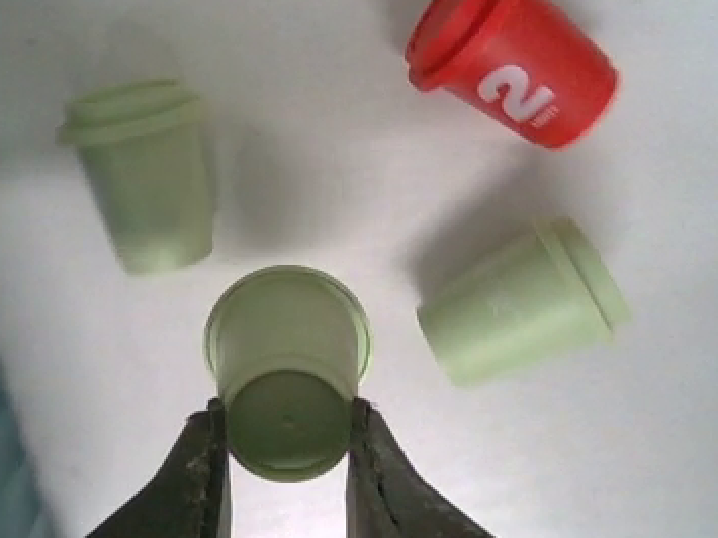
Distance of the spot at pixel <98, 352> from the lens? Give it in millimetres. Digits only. 211
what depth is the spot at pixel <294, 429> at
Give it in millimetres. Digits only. 130
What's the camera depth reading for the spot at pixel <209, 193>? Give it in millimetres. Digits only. 206
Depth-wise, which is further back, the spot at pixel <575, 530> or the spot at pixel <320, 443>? spot at pixel <575, 530>
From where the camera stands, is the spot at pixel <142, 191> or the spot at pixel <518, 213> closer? spot at pixel <142, 191>
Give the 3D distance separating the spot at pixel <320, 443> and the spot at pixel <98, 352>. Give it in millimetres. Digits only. 104
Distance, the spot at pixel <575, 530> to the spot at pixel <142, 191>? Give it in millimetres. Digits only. 155
